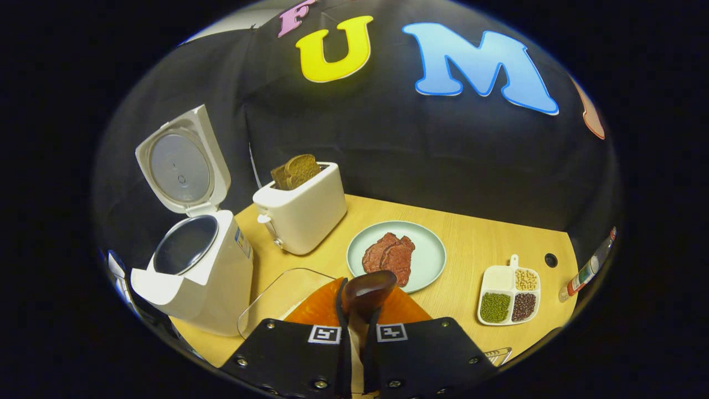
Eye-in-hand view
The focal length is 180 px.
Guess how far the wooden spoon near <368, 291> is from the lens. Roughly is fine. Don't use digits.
Eight centimetres.
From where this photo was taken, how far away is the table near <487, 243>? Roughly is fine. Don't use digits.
Thirty-two centimetres.
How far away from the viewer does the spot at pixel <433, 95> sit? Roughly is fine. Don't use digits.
Twenty-nine centimetres.
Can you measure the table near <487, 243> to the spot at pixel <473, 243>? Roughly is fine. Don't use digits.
Four centimetres.
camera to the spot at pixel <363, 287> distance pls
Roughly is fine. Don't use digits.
Nine centimetres.
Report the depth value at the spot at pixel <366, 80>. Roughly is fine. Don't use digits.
Thirty-four centimetres.
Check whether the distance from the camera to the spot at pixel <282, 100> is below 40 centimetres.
No.
